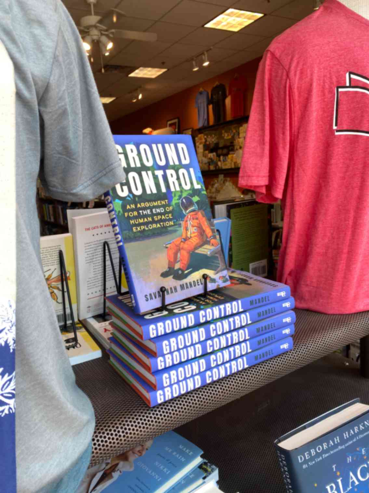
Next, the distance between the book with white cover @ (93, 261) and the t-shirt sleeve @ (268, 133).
34.5 cm
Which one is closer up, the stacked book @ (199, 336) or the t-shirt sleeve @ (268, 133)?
the stacked book
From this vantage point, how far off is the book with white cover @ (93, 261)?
84.5 cm
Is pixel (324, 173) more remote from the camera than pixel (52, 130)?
yep
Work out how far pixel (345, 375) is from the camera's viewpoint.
103.9 cm
